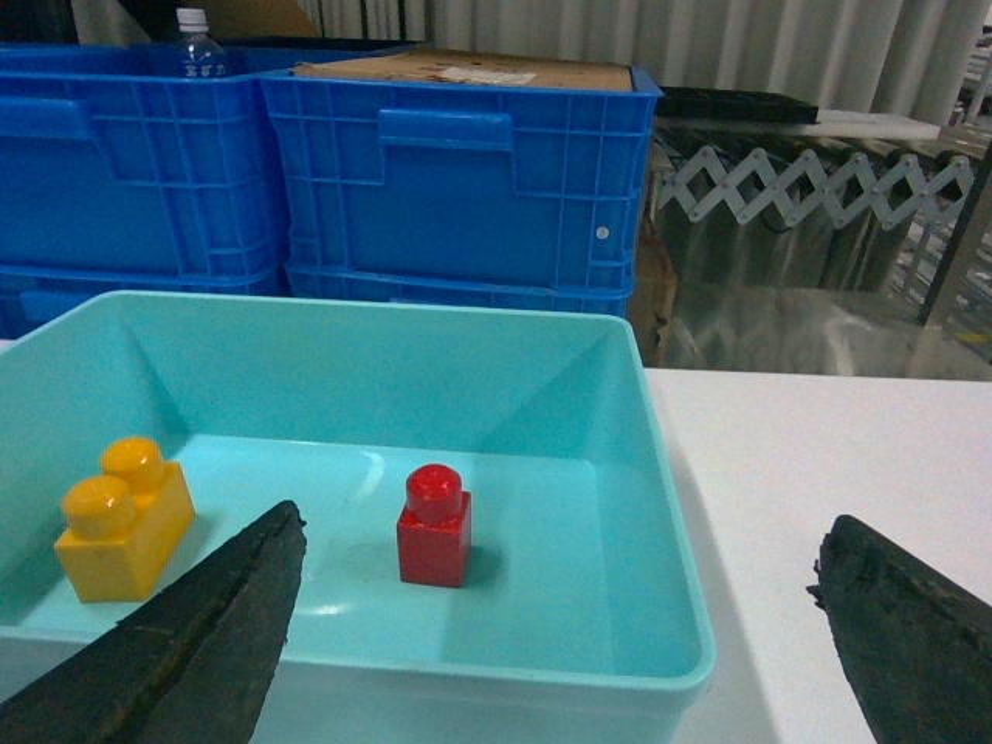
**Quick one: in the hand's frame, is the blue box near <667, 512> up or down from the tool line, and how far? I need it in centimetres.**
down by 7.7 centimetres

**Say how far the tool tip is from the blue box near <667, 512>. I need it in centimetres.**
around 12.7 centimetres

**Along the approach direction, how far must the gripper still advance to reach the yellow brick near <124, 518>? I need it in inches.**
around 5.1 inches

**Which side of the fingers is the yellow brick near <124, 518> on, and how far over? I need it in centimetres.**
left by 18.2 centimetres

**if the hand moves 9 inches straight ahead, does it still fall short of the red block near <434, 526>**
no

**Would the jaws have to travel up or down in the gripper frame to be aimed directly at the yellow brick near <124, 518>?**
down

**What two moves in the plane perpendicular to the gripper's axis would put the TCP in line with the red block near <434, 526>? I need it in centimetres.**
left by 4.5 centimetres, down by 12.9 centimetres

